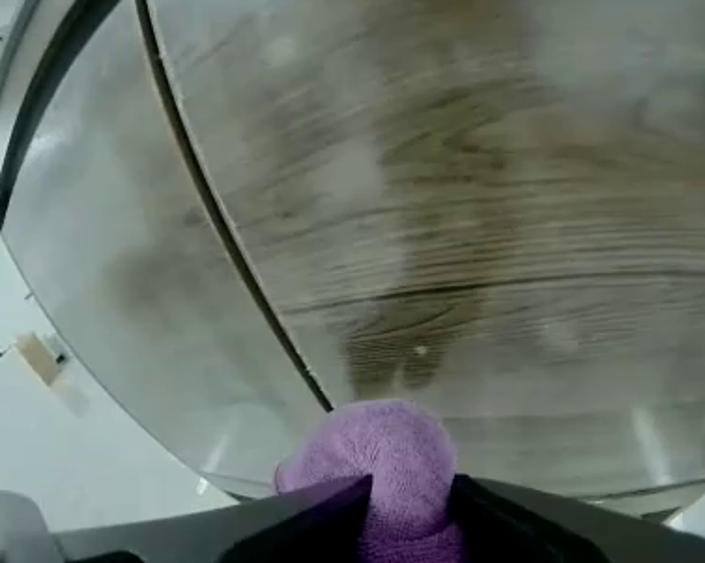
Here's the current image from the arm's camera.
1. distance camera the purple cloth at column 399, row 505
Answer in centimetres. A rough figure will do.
about 7 centimetres
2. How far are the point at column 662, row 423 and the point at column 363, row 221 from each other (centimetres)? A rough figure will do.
about 25 centimetres
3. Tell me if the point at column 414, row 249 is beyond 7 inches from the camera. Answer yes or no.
no
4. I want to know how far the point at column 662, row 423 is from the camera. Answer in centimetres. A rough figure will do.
about 11 centimetres
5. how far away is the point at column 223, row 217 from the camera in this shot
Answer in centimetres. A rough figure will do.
about 14 centimetres
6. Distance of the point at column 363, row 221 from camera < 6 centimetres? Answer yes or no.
no
